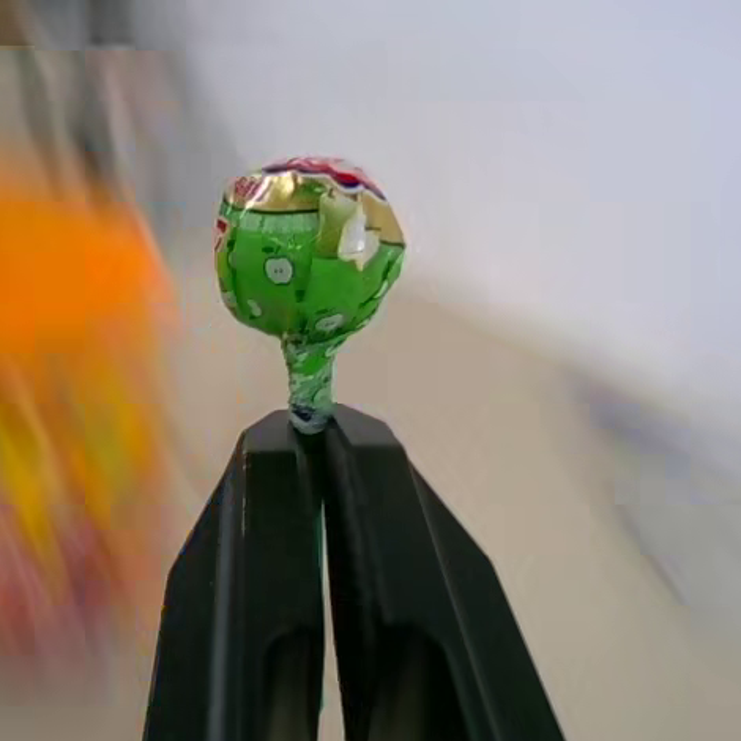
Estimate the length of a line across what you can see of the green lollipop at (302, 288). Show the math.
Actual size ~ 2.4 cm
Opposite edges: (242, 324), (401, 232)
Size in the image = sqrt((401 - 242)**2 + (324 - 232)**2) = 184 px
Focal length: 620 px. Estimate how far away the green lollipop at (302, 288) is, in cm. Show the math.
Depth = focal length * actual size / size in the image = 620 * 2.4 / 184 = 8.1 cm
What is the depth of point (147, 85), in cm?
81.7
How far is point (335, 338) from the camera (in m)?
0.084
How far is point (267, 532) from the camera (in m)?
0.067
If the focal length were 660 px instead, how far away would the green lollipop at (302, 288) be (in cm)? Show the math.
Depth = focal length * actual size / size in the image = 660 * 2.4 / 184 = 8.6 cm
